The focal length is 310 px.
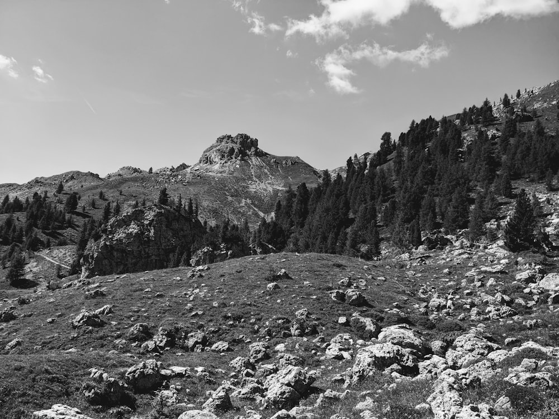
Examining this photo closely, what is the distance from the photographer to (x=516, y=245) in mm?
55188

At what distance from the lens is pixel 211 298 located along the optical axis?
38.8 m

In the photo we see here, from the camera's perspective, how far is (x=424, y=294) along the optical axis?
40.0 metres

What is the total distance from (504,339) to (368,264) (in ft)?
122

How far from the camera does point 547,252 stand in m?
50.3

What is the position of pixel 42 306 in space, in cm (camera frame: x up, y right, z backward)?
(-1162, -2821, -3684)

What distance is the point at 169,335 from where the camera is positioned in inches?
1110

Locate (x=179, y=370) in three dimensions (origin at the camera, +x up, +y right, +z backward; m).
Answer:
(-10.62, -6.57, -20.36)

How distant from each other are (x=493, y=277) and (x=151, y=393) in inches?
1654

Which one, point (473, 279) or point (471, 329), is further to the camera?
point (473, 279)

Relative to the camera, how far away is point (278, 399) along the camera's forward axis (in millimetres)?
15188

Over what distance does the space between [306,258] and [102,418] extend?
44.2 meters

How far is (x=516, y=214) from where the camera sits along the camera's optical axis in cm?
5931

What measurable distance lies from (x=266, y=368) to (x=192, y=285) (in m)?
26.1

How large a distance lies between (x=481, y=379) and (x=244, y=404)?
1118 cm

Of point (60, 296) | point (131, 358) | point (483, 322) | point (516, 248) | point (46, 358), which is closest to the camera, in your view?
point (46, 358)

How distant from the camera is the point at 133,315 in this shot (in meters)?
32.8

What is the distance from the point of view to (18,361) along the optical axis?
1777 cm

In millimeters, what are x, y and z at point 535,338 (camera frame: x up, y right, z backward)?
(-8136, 16113, -19438)

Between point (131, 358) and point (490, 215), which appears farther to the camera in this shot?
point (490, 215)

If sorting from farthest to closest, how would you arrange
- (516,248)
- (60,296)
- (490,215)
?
(490,215), (516,248), (60,296)

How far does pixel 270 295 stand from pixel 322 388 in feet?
70.2
